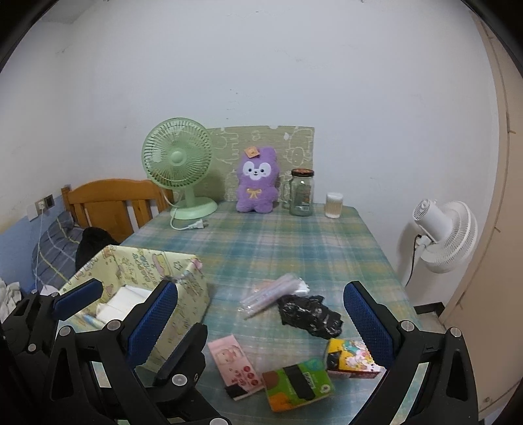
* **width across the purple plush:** 121 mm
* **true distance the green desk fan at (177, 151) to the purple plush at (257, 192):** 277 mm
